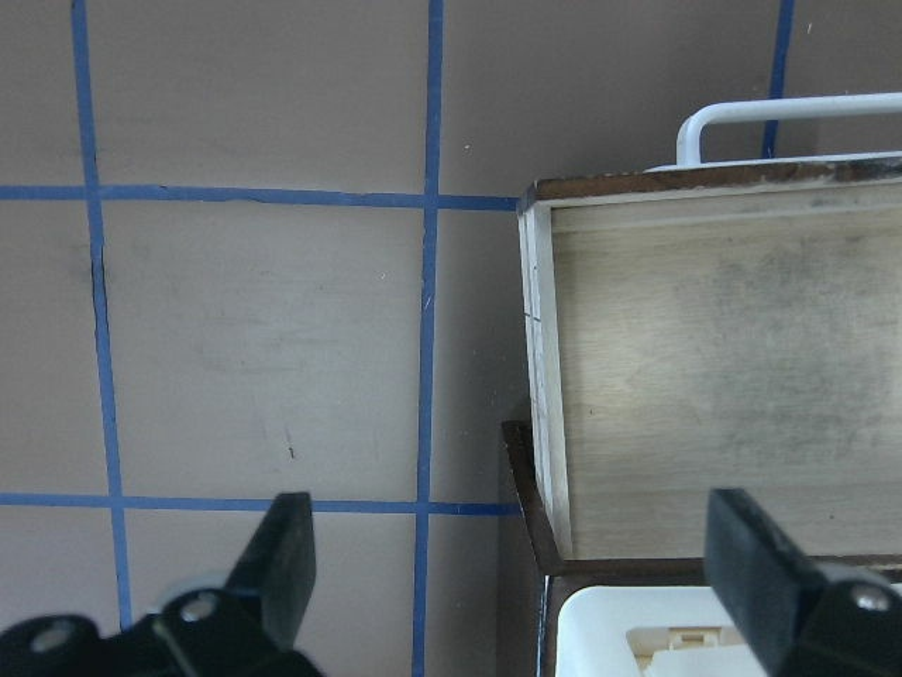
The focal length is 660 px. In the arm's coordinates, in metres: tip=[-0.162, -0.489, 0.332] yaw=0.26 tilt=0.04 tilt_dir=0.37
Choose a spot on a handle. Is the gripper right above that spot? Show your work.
Handle: at (860, 105)
Going straight down, the gripper lands at: (469, 299)
Gap right in the picture ~ 0.195 m
Gap up in the picture ~ 0.115 m
Picture right, in the arm's axes = (cos(yaw), sin(yaw)) = (cos(0.26), sin(0.26)) = (0.966, 0.257)
Picture up, in the arm's axes = (-sin(yaw), cos(yaw)) = (-0.257, 0.966)
Move = gap right * picture right + gap up * picture up = 0.195 * (0.966, 0.257) + 0.115 * (-0.257, 0.966) = (0.159, 0.161) m
New position = tip + move = (-0.162, -0.489) + (0.159, 0.161) = (-0.003, -0.328) m
Distance to move = sqrt(0.159**2 + 0.161**2) = 0.226 m
Lined up (within 0.02 m)? 0.226 >= 0.02, so no
